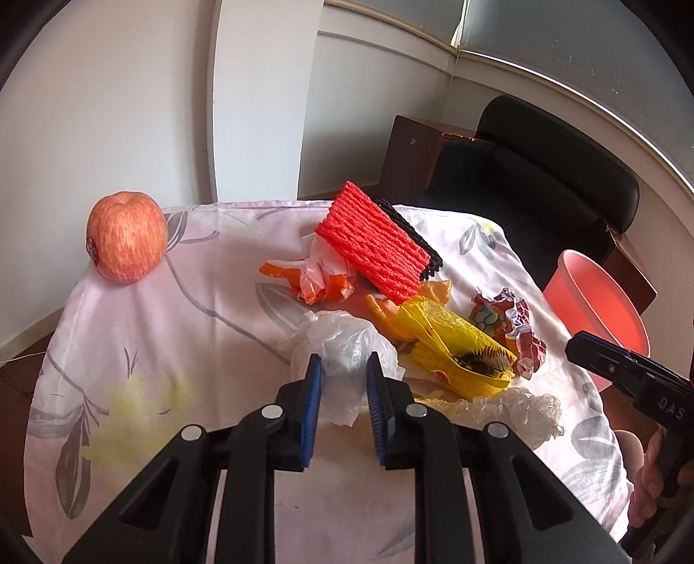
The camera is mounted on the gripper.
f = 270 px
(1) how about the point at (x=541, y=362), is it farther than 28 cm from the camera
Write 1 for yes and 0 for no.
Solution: 0
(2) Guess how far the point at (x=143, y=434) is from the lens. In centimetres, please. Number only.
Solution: 10.9
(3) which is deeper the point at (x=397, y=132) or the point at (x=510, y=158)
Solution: point at (x=510, y=158)
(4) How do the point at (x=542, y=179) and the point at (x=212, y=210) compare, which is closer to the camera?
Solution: point at (x=212, y=210)
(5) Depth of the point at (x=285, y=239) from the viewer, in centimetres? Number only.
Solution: 24.8
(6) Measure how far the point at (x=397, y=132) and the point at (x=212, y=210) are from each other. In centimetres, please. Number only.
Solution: 69.4
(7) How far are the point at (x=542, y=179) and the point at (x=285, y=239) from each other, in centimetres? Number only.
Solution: 106.4
